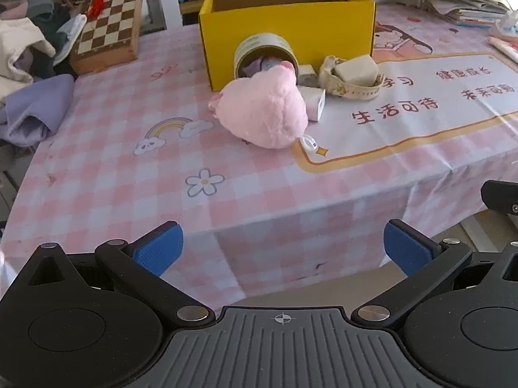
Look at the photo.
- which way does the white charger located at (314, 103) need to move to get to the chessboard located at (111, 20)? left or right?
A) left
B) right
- A
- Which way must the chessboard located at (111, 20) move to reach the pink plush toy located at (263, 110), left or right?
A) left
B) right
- B
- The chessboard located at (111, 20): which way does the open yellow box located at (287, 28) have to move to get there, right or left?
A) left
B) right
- A
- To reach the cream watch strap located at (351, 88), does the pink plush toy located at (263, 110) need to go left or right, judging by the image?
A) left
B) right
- B
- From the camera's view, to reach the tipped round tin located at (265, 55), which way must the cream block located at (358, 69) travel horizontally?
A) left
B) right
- A
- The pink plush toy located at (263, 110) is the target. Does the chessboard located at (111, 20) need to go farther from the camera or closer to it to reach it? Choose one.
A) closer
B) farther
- A
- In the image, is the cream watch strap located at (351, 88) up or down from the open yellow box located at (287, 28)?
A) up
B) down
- B
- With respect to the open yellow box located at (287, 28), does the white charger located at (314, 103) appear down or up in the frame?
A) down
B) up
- A
